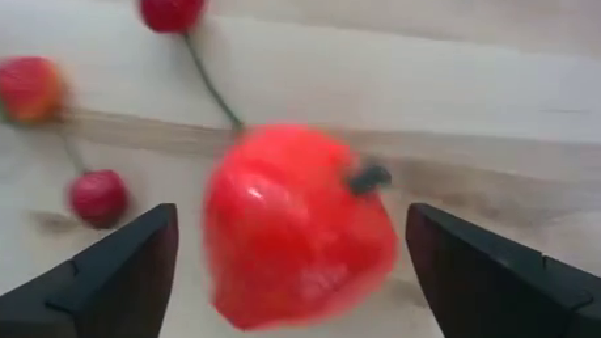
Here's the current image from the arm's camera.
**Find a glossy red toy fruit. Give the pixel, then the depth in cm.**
<295, 225>, 11.8 cm

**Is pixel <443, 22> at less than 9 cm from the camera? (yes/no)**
no

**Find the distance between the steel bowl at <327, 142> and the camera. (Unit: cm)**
I can't answer that: there isn't a steel bowl in the photo.

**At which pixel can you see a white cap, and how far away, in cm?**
I can't find the white cap in this picture.

